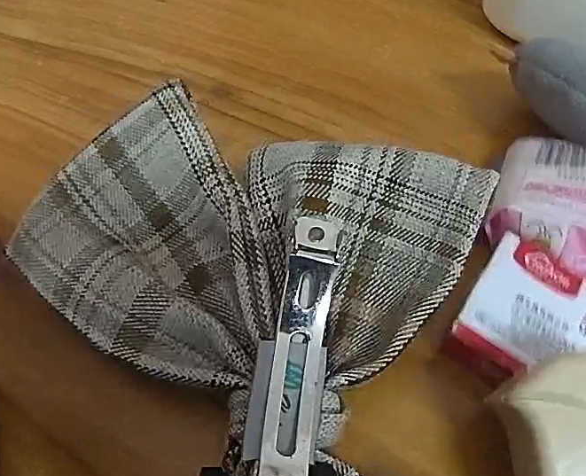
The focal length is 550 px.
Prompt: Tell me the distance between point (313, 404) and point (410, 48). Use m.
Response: 0.168

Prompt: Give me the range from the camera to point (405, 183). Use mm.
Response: 141

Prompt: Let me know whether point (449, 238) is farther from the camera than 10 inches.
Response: Nope.

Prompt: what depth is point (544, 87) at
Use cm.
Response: 15.8

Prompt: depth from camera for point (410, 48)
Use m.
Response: 0.223

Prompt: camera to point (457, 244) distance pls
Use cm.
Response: 13.4

